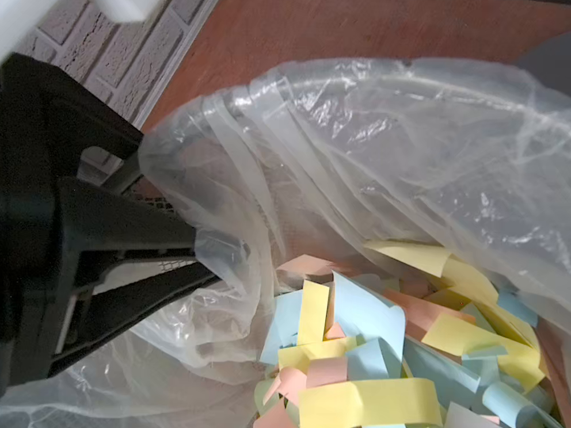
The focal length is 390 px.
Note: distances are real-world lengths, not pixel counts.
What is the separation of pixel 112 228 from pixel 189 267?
0.046 m

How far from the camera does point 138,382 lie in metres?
0.177

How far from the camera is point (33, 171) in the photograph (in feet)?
0.334

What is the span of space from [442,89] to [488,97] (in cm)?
1.1

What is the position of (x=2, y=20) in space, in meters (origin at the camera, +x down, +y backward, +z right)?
(-0.033, -0.079, -0.051)

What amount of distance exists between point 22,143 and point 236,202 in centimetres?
6.9

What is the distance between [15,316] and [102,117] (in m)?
0.073

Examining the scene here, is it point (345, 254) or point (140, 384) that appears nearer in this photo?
point (140, 384)

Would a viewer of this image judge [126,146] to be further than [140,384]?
No

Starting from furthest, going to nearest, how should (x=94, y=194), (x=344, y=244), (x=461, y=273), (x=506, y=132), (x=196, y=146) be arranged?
(x=344, y=244)
(x=461, y=273)
(x=196, y=146)
(x=94, y=194)
(x=506, y=132)

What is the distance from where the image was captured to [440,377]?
180mm

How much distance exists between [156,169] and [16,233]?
0.049 metres

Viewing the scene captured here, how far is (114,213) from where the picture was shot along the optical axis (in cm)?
11.2

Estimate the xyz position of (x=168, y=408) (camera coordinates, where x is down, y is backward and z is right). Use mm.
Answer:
(91, -192, -58)

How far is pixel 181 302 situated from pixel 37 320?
6.0 centimetres

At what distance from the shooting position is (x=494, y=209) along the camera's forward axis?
0.109m

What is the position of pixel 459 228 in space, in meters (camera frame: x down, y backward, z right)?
(0.005, -0.128, 0.060)

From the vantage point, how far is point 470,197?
113 millimetres

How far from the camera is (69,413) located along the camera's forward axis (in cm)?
15.7

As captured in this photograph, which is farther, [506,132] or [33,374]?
[33,374]

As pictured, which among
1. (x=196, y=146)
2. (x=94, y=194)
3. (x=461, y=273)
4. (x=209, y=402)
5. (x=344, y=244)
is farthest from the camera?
(x=209, y=402)

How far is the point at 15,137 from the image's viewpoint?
0.108m

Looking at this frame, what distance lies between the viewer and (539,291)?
10.8 cm
